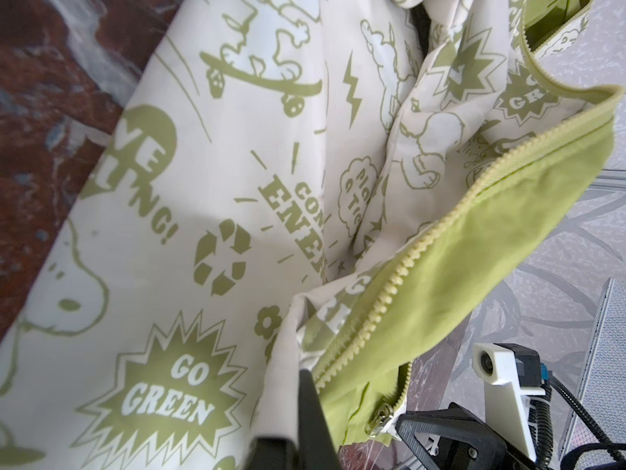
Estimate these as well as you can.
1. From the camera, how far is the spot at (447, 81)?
Estimated at 6.1 inches.
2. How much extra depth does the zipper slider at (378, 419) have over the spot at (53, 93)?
About 6.9 inches further away.
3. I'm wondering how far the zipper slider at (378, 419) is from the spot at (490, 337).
25.0 inches
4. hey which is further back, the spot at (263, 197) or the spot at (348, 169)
My answer is the spot at (348, 169).
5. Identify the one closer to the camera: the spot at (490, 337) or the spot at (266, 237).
The spot at (266, 237).
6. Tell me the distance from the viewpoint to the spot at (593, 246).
Approximately 26.9 inches.
